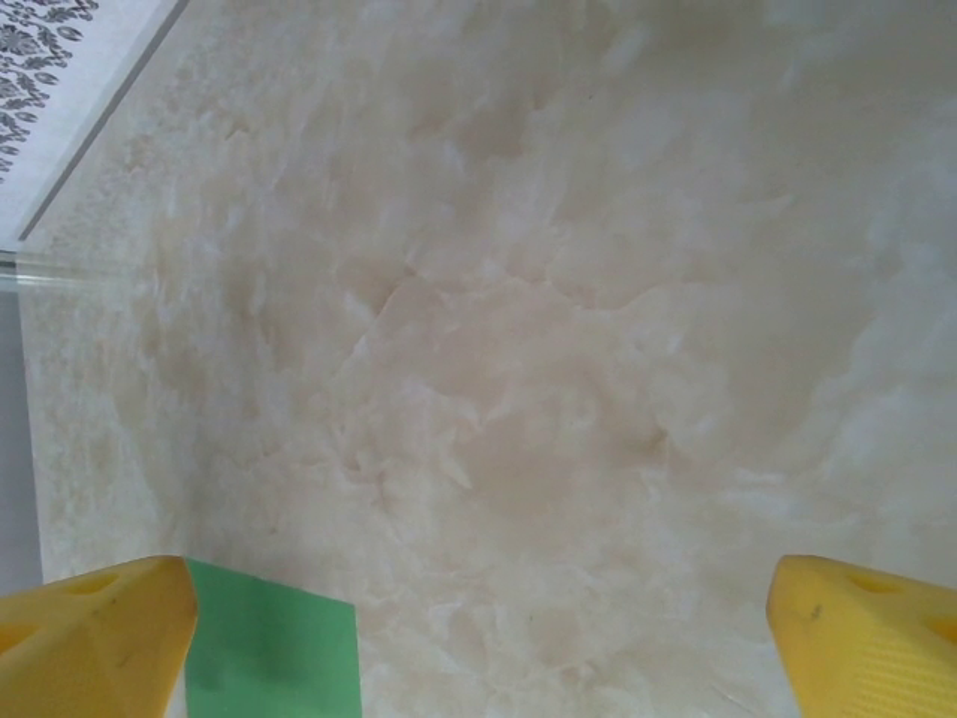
1. to point at the green paper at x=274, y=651 how must the gripper move in left right and up down
Answer in a sentence.
That's 11.7 centimetres to the left and 22.0 centimetres down.
2. Report the distance the green paper lies ahead of the fingertips along the gripper's heading. Tell me briefly.
Roughly 16.1 centimetres ahead of the tips.
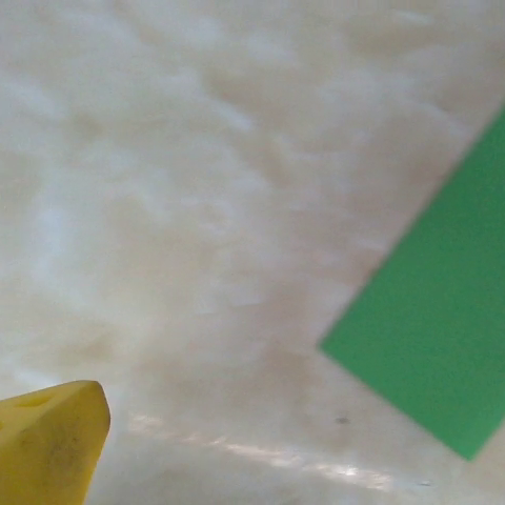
3. Report the distance the green paper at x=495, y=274 lies ahead of the fingertips along the gripper's heading. Tell me briefly.
Roughly 10.3 centimetres ahead of the tips.
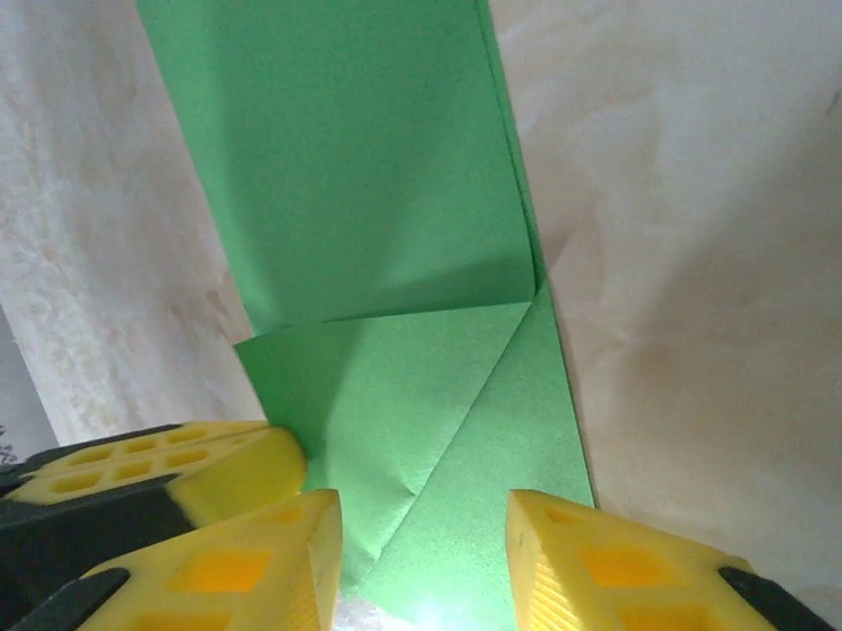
4. Report the distance the paper at x=349, y=132 lies ahead of the fingertips along the gripper's heading. Tell me briefly.
Roughly 3.9 centimetres ahead of the tips.
